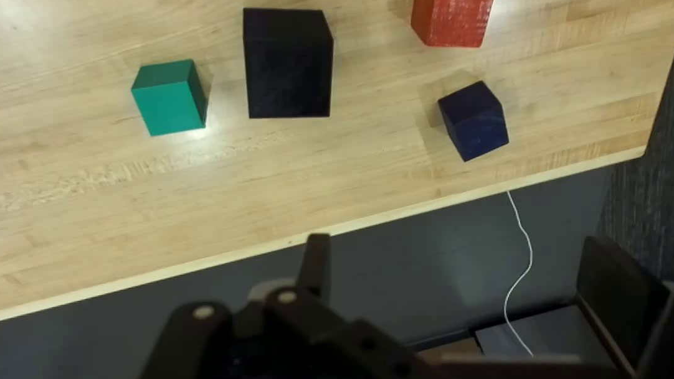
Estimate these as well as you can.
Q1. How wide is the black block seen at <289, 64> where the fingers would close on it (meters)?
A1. Just about 0.064 meters.

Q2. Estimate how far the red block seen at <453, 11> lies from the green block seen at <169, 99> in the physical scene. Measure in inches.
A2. About 9.3 inches, straight-line.

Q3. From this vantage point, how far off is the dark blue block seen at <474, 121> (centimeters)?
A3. About 43.8 centimeters.

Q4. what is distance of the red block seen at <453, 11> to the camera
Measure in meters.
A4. Around 0.360 meters.

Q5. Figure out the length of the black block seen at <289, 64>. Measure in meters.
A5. 0.092 meters.

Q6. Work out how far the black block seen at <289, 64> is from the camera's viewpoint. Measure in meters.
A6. Roughly 0.341 meters from the viewpoint.

